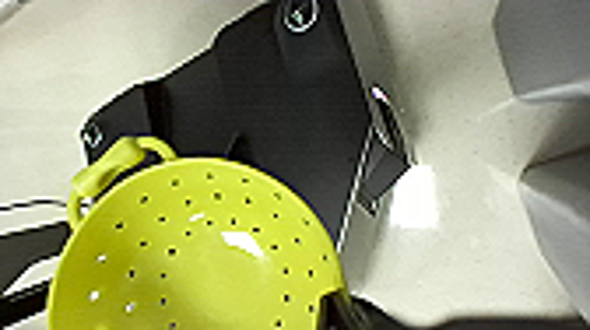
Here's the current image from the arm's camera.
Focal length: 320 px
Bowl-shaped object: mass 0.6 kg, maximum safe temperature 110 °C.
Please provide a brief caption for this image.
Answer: A yellow-green colander beside a dark object
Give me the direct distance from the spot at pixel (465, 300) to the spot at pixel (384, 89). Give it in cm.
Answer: 49.9
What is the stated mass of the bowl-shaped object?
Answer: 0.6 kg
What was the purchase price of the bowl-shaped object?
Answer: The photo cannot show its price.
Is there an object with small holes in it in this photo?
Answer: Yes, there is an object with many small holes in it.
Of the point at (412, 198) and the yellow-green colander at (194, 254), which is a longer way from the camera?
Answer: point at (412, 198)
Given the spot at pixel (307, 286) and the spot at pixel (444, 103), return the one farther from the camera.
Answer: spot at pixel (444, 103)
